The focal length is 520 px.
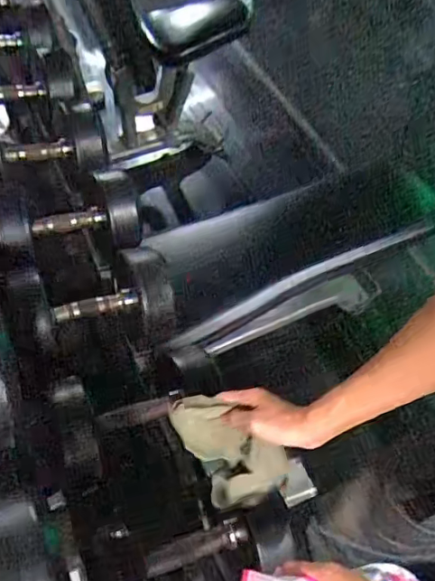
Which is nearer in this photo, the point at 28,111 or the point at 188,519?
the point at 188,519

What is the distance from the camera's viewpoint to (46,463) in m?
0.676

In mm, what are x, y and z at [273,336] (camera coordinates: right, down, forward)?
(175, 149, 1665)

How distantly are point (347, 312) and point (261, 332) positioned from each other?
31.8 cm

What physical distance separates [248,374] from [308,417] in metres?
1.101

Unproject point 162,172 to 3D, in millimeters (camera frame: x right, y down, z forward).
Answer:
(-218, -460, 2063)

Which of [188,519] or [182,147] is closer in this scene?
[188,519]

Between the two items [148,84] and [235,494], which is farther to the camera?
[148,84]

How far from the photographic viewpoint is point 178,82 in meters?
1.957

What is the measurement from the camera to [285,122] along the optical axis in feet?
7.345

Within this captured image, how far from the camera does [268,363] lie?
1.686 meters

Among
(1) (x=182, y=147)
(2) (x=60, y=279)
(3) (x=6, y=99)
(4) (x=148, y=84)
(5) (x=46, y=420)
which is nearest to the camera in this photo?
(5) (x=46, y=420)

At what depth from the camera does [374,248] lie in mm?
1292

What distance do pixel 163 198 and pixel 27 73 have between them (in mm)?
669

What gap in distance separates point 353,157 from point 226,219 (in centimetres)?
41.7

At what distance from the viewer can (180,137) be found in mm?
2140

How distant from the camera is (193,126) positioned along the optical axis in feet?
7.073

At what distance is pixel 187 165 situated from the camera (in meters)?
2.108

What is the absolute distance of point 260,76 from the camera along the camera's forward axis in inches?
84.22

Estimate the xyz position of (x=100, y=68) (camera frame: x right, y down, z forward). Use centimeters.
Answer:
(-58.1, -108.7, 260.7)

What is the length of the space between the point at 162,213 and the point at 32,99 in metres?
0.730

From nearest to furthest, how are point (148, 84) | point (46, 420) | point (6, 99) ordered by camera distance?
point (46, 420), point (6, 99), point (148, 84)

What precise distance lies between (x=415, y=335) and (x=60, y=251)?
2.405 ft
